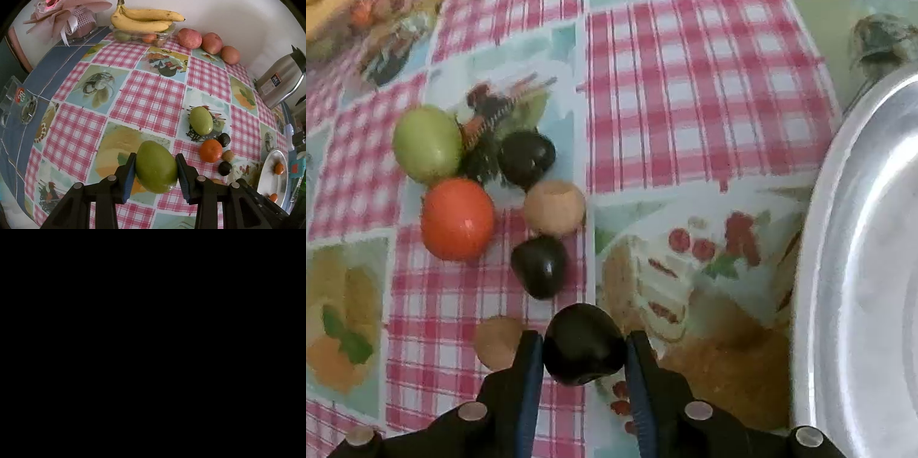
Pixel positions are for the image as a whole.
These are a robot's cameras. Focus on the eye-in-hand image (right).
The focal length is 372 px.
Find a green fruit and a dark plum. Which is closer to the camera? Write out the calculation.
Green fruit: at (428, 145), depth ≈ 17.0 cm
Dark plum: at (583, 344), depth ≈ 11.5 cm
Depths: 11.5 < 17.0
Closer: dark plum
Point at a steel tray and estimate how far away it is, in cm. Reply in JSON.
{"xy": [823, 267], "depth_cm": 9.9}
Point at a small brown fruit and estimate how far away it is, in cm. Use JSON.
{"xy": [497, 341], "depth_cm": 14.1}
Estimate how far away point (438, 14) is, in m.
0.253
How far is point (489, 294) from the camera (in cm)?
17.2
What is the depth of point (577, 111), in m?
0.179
